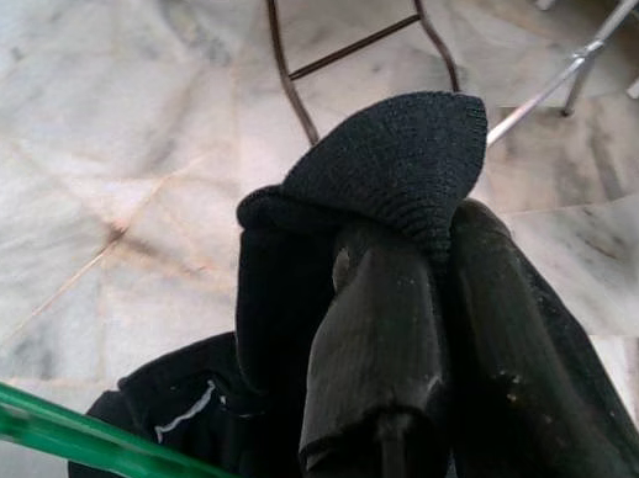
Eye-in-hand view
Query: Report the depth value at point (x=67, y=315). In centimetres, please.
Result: Point (x=67, y=315) sits about 83.0 centimetres away.
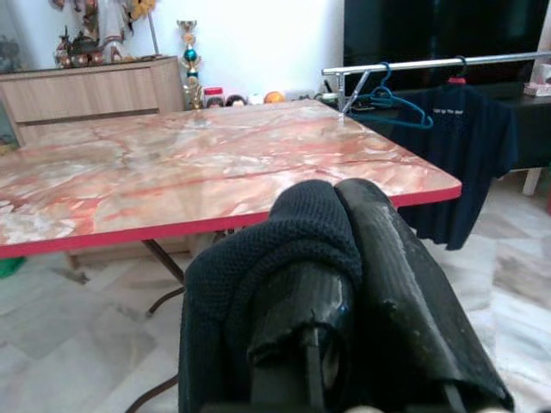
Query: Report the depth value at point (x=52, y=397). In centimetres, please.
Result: Point (x=52, y=397) sits about 97.6 centimetres away.
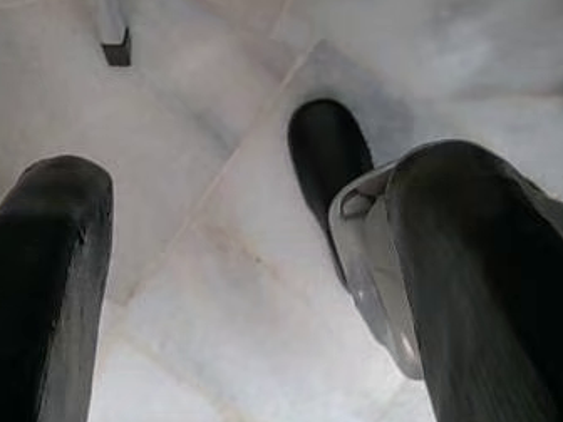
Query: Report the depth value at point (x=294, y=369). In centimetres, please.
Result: Point (x=294, y=369) sits about 67.4 centimetres away.
